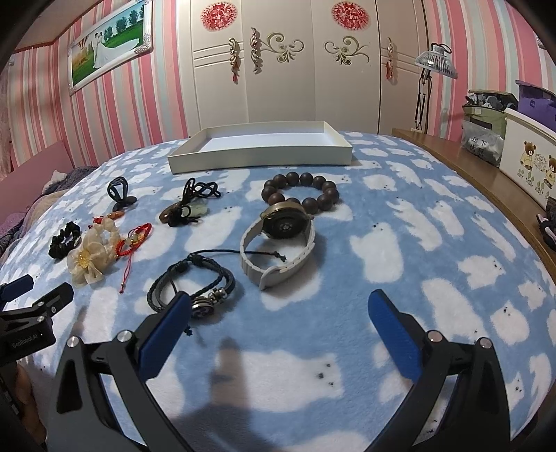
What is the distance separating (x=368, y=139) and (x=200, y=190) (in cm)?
44.4

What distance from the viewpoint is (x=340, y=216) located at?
0.231m

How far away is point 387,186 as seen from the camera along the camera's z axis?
28.7cm

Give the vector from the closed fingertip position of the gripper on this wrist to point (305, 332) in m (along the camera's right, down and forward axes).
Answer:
(0.017, 0.032, 0.001)

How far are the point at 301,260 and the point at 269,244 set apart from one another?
0.048m

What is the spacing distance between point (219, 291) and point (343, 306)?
0.090 m

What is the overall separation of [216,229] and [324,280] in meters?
0.122

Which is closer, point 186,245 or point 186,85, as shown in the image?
point 186,245

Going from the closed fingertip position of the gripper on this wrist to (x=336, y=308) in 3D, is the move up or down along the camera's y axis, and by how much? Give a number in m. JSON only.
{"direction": "down", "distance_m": 0.021}

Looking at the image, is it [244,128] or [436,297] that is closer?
[436,297]

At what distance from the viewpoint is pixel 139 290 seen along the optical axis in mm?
153

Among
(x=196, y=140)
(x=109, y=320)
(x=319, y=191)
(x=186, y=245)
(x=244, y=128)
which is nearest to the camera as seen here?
(x=109, y=320)

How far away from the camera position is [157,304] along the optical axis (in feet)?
0.464

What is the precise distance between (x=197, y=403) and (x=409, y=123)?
1.589 m

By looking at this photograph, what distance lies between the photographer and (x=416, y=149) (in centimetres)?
45.4

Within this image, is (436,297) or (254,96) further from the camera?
(254,96)

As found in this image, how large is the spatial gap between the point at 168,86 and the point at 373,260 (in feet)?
7.056

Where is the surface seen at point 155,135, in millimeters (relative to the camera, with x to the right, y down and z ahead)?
(-1237, -932, 1736)

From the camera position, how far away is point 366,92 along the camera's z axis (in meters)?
1.024

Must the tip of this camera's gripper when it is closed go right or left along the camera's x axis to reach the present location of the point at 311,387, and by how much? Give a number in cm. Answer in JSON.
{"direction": "right", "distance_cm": 1.8}

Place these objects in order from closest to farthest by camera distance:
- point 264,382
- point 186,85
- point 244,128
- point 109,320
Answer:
point 264,382
point 109,320
point 244,128
point 186,85

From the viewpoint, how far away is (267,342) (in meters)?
0.124

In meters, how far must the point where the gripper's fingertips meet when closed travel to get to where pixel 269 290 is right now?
0.033

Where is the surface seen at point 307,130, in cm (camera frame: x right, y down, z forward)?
(7.7, -26.5, 53.4)

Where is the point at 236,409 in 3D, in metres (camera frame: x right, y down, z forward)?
(-0.024, 0.102, 0.087)

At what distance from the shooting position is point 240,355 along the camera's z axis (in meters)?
0.116

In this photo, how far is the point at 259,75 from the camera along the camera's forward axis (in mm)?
998
